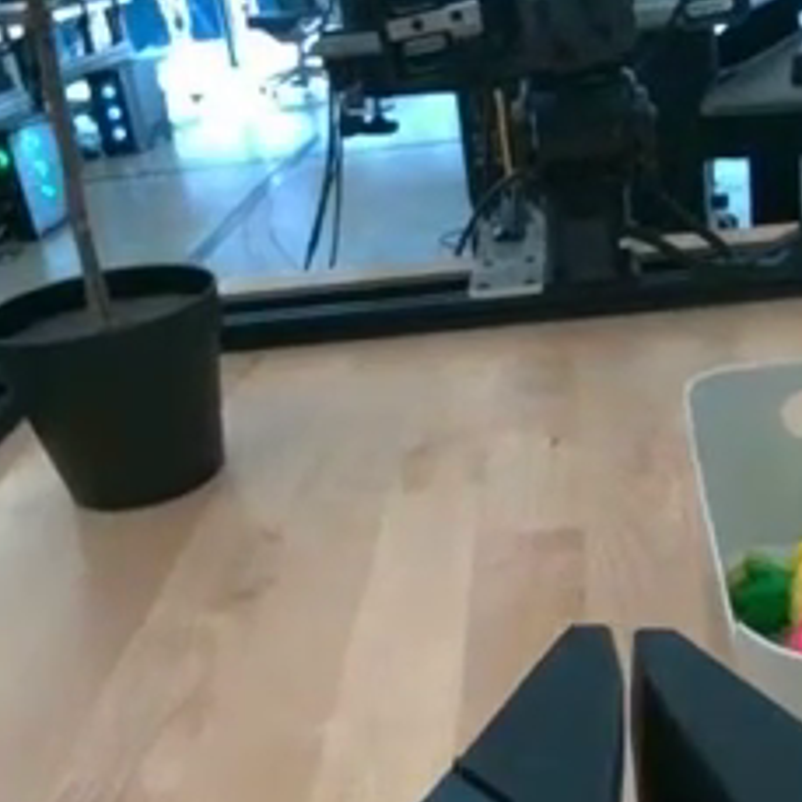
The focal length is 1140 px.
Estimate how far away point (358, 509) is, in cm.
55.3
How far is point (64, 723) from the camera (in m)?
0.423
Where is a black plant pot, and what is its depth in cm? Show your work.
Location: (117, 386)
Edges: (22, 409), (218, 369)
Size in pixels = sqrt((218 - 22)**2 + (409 - 369)**2) = 200 px
Actual size ~ 9.4 cm
Distance = focal length * actual size / size in pixels = 1140 * 9.4 / 200 = 53.6 cm
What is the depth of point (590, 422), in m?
0.612
